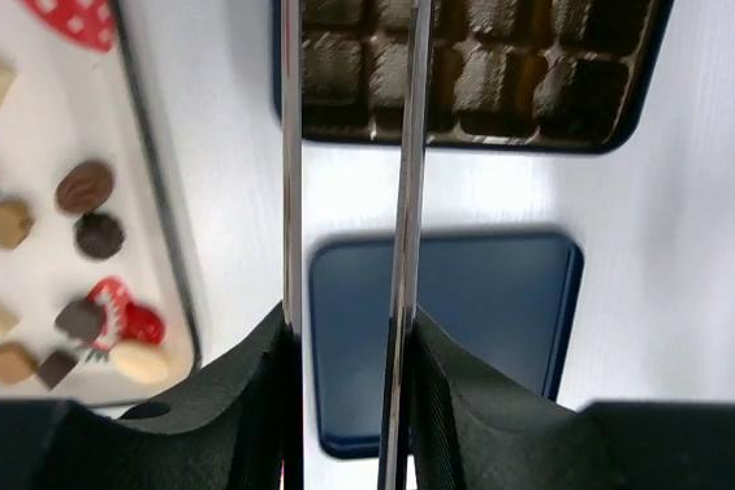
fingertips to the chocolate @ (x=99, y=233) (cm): 21
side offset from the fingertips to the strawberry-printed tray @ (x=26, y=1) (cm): left: 16
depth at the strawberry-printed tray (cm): 26
